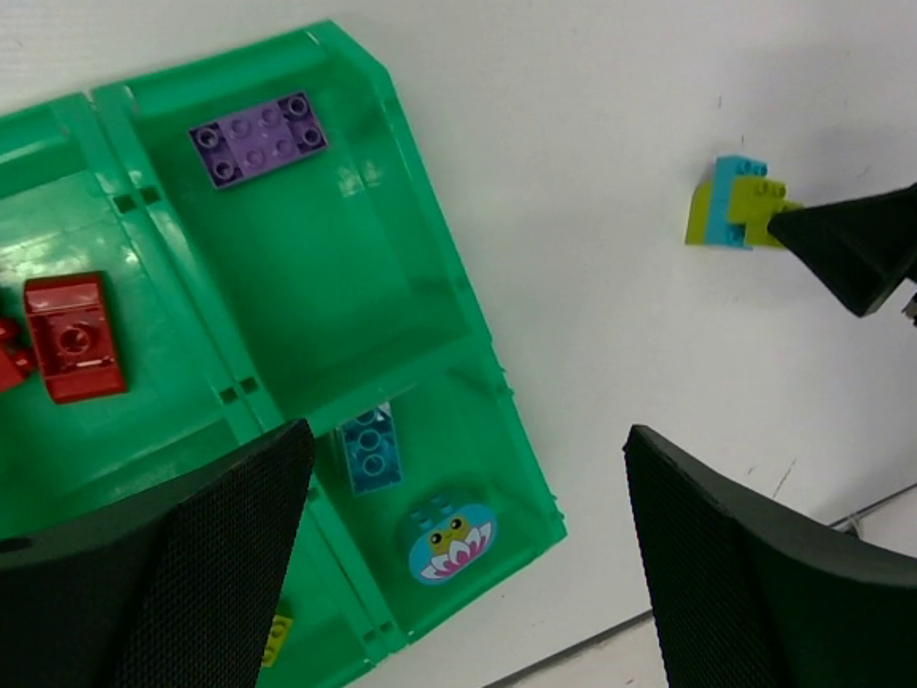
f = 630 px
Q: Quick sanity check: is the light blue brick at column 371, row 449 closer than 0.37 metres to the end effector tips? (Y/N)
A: Y.
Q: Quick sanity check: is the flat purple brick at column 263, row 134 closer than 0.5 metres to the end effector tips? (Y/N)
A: Y.
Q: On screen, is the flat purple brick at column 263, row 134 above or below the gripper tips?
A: Above.
